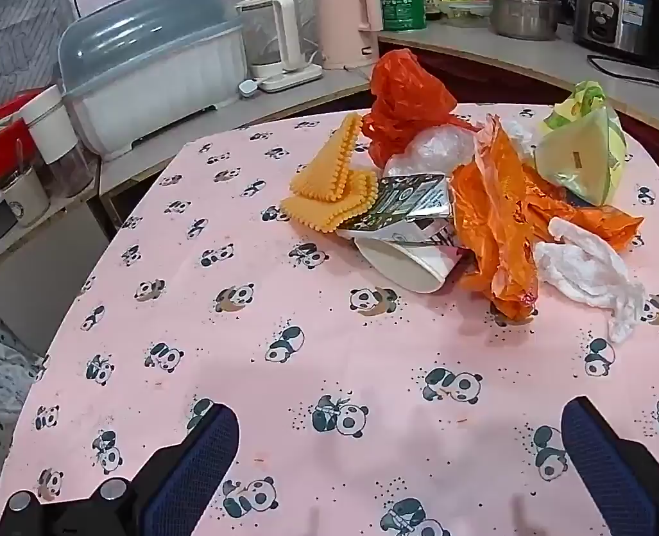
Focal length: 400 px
Prompt: What distance separates the orange wrapper at [498, 217] from the camera? Use centimetres. Reply in plain English.
Response: Seen from the camera, the orange wrapper at [498, 217] lies at a depth of 21 cm.

Prompt: At what distance from the camera does the green-yellow snack bag at [582, 153] appear? Use centimetres. Reply in plain English.
Response: In this image, the depth of the green-yellow snack bag at [582, 153] is roughly 29 cm.

Prompt: For this image, determine the depth of the paper cup at [409, 262]. Use centimetres. Reply in plain English.
Response: The paper cup at [409, 262] lies at roughly 27 cm from the camera.

Prompt: What's the range from the camera to the dish rack at [152, 63]? Use centimetres. Reply in plain English.
Response: The dish rack at [152, 63] has a depth from the camera of 63 cm.

Prompt: Who's closer to the camera, the foil wrapper at [402, 201] or the rice cooker at [617, 9]? Reply in plain English.
Response: Comparing how far the foil wrapper at [402, 201] and the rice cooker at [617, 9] are from the camera, the nearer is the foil wrapper.

Prompt: What's the depth of the red plastic bag at [405, 102] in this frame? Use centimetres. Reply in plain English.
Response: From the look of it, the red plastic bag at [405, 102] is 28 cm from the camera.

Prompt: Is the surface at [252, 40] nearer to the camera than the crumpled white tissue at [588, 269], or the other way round? Reply in plain English.
Response: Of the crumpled white tissue at [588, 269] and the surface at [252, 40], the camera is closer to the crumpled white tissue at [588, 269].

Prompt: Of the two, the pink panda tablecloth at [332, 359] and the surface at [424, 456], which one is farther back? Reply in plain English.
Response: Of the pink panda tablecloth at [332, 359] and the surface at [424, 456], the one with the larger depth is the pink panda tablecloth at [332, 359].

